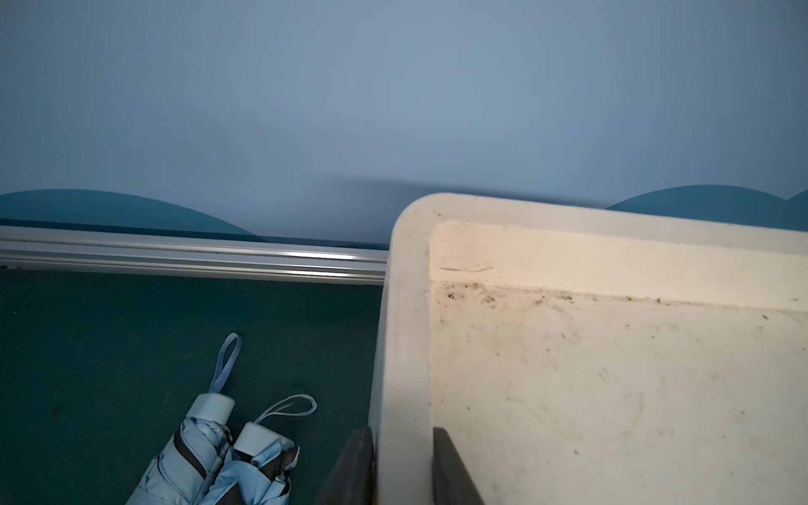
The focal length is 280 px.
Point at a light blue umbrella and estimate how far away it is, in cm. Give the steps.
Pixel: (253, 481)
Edge pixels: (236, 440), (290, 469)
Size in pixels = sqrt((290 - 236)^2 + (469 - 440)^2) = 61 px
True size ≈ 5.6 cm
Depth = focal length * true size / size in pixels = 280 * 5.6 / 61 = 25.7 cm
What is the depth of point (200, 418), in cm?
26.6
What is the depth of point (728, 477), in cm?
11.5
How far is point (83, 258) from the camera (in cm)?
30.8
